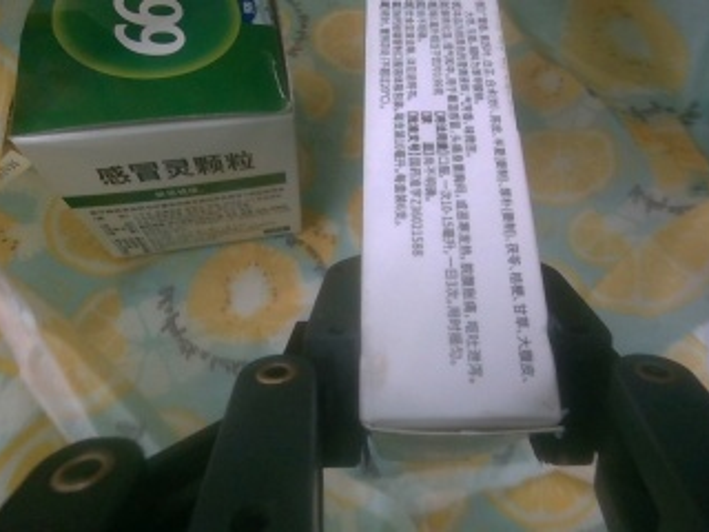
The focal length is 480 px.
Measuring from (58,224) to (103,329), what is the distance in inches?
1.91

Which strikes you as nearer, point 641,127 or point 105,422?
point 105,422

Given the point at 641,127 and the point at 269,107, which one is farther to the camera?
the point at 641,127

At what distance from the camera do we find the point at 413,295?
0.065m

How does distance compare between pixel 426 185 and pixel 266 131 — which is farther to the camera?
pixel 266 131

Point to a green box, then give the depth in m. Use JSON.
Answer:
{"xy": [160, 109], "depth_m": 0.138}

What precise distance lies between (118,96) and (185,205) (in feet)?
0.138

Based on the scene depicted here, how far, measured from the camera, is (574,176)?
23.3cm

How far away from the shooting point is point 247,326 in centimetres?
19.1

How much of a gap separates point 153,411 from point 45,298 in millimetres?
61

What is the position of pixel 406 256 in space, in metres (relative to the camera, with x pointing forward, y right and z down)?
(0.068, 0.008, -0.001)

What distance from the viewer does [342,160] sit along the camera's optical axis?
0.742ft

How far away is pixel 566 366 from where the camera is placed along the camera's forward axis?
0.205 feet

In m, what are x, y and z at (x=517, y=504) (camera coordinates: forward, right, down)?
(0.173, 0.061, 0.089)

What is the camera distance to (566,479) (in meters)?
0.177

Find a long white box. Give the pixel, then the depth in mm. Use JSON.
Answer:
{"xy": [455, 209], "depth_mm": 71}

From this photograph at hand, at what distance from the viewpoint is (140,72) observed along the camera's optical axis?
14.3 centimetres

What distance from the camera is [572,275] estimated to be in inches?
8.32
